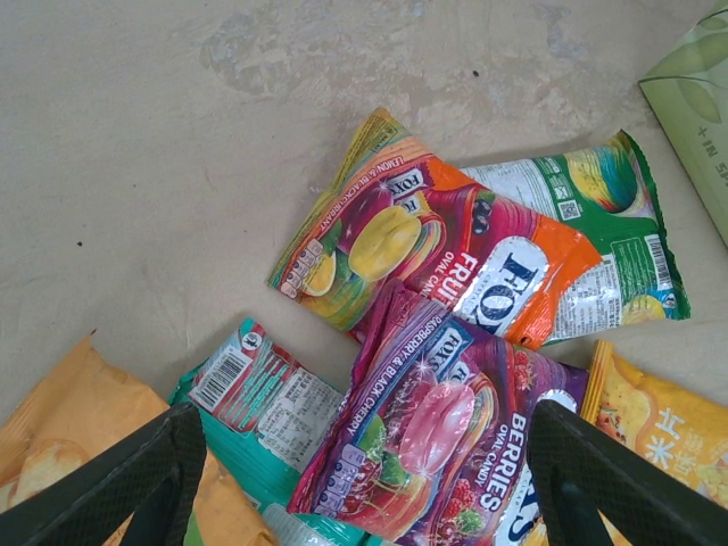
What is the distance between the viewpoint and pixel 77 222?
29.8 cm

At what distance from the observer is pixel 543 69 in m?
0.35

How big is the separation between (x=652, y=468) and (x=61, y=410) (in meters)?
0.23

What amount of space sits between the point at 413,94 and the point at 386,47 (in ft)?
0.15

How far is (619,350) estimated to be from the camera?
297 millimetres

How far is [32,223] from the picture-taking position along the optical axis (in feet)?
0.97

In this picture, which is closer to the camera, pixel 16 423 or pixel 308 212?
pixel 16 423

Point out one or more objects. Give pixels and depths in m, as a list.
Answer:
- orange-red fruit packet [444, 250]: 0.259 m

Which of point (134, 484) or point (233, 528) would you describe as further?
point (233, 528)

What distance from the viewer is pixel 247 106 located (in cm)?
32.7

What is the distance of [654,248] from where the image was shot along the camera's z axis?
281mm

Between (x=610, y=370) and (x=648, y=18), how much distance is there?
304 millimetres

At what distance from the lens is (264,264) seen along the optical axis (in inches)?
11.74

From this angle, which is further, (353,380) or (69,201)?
(69,201)

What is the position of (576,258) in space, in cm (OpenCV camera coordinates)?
(13.0, -0.7, 26.4)

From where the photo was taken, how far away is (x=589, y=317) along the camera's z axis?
27.8 centimetres

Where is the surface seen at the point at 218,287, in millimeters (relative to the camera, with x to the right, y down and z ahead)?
(-93, 11, 293)

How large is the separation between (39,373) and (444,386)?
24.7cm
